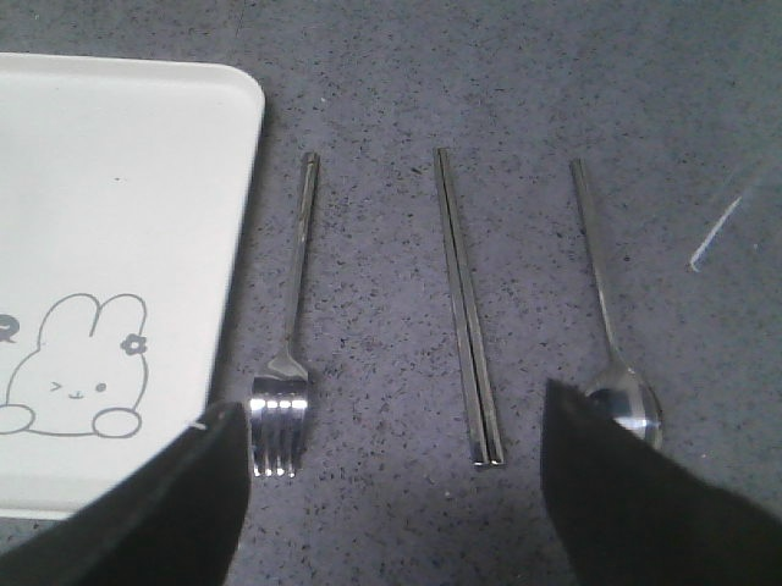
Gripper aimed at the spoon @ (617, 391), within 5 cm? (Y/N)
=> N
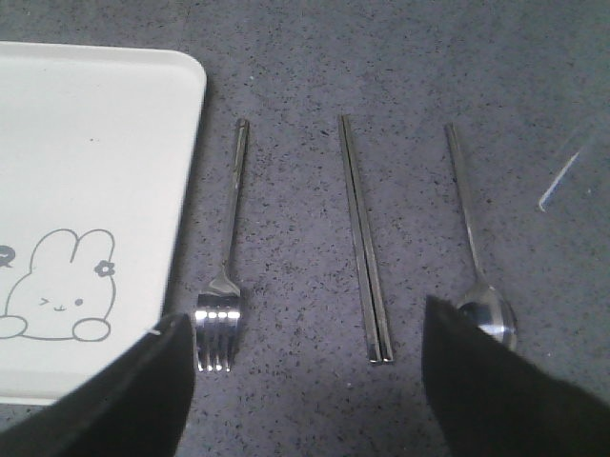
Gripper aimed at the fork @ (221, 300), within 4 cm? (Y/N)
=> N
